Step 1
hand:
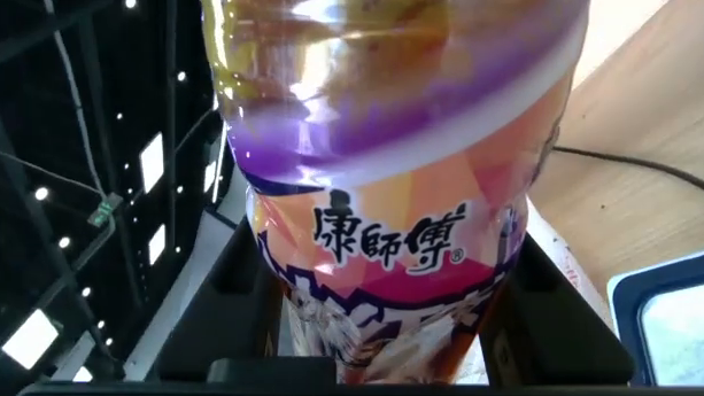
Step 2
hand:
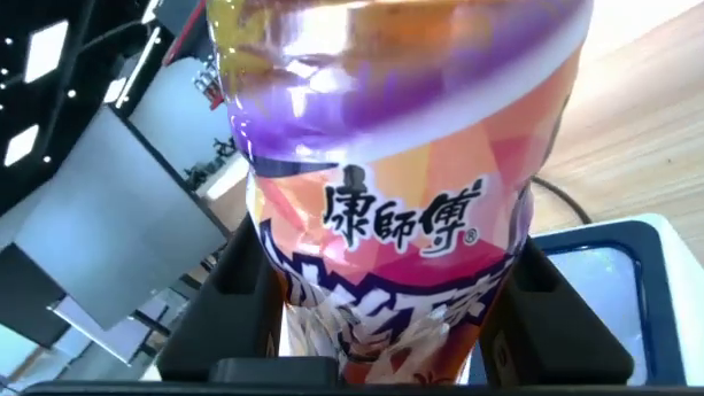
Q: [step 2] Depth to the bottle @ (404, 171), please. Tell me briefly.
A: Close to 6.0 cm.
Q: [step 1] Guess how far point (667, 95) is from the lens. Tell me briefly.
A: Roughly 32.4 cm.
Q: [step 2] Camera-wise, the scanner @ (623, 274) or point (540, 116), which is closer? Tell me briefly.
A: Closer: point (540, 116)
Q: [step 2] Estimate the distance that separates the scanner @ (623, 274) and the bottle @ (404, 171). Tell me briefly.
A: Around 17.1 cm.
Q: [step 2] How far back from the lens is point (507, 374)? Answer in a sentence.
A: The camera is 8.2 cm from point (507, 374).
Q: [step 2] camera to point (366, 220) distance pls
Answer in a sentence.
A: That's 6.4 cm.
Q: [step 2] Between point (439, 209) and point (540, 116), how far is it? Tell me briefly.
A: Best guess: 2.2 cm.
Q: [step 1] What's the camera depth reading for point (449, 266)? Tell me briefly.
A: Estimated at 7.1 cm.
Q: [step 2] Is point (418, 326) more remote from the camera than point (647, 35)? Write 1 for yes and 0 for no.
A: 0
